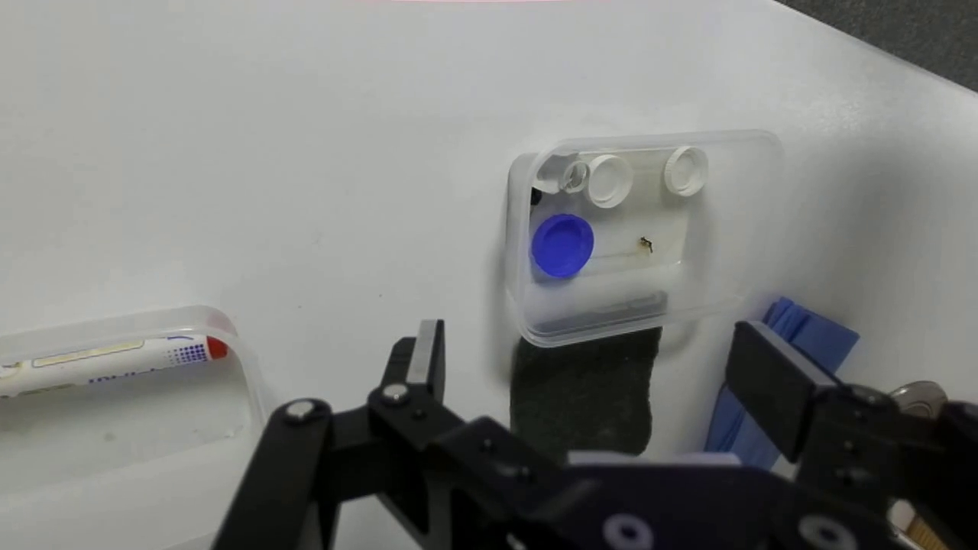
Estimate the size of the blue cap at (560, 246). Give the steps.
Actual size ≈ 4.1 cm
Endpoints: (542, 272), (582, 217)
Apparent size = √((582 − 542)² + (272 − 217)²) = 68 px
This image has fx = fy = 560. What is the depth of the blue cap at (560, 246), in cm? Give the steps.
Depth = focal length × actual size ÷ apparent size = 560 × 4.1 ÷ 68 = 33.8 cm
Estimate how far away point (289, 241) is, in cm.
28.3
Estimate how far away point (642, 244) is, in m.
0.372
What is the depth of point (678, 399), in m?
0.450
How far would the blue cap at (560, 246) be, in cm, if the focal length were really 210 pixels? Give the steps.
Depth = focal length × actual size ÷ apparent size = 210 × 4.1 ÷ 68 = 12.7 cm
